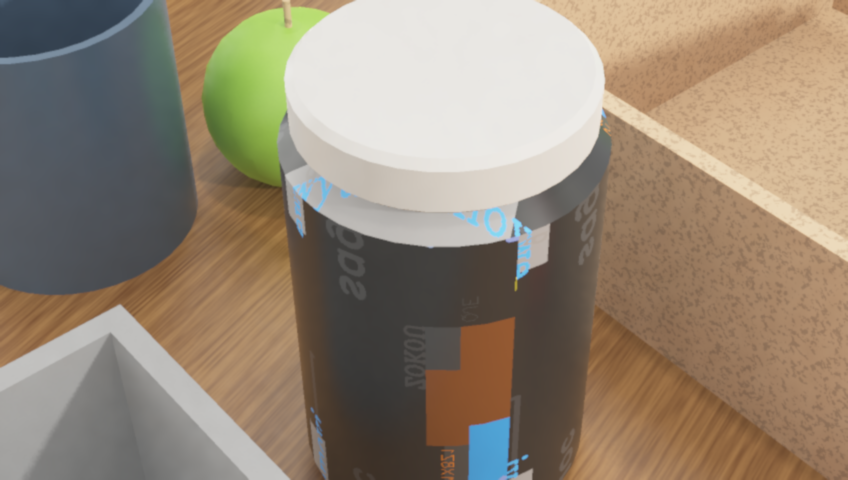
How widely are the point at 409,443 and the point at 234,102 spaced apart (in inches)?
5.97

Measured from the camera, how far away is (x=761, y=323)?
367 mm

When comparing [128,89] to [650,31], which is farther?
[650,31]

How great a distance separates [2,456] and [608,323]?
0.19 m

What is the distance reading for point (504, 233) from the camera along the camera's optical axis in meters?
0.29

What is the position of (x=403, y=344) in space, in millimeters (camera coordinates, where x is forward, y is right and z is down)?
(309, -5, 24)

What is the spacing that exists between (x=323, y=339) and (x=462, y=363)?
0.04 m

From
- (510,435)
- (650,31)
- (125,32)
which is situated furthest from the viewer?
(650,31)

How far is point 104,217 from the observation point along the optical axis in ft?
1.37

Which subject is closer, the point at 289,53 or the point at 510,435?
the point at 510,435

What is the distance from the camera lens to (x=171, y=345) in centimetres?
41.5

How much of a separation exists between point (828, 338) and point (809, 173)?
13.4 cm

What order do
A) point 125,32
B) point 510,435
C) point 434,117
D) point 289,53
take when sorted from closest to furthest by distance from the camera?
point 434,117, point 510,435, point 125,32, point 289,53

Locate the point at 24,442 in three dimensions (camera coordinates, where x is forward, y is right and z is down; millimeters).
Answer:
(318, -95, 48)

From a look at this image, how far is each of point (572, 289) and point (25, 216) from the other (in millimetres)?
184

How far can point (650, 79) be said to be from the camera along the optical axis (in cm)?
48.7

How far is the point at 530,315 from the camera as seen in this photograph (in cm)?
30.8

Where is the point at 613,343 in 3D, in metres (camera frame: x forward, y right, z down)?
(0.414, 0.059, 0.032)

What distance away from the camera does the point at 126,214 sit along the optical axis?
1.382ft

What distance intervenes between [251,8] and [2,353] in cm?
20.3

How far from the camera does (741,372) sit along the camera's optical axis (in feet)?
1.26

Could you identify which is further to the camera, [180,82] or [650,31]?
[180,82]

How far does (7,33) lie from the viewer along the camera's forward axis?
0.45 metres
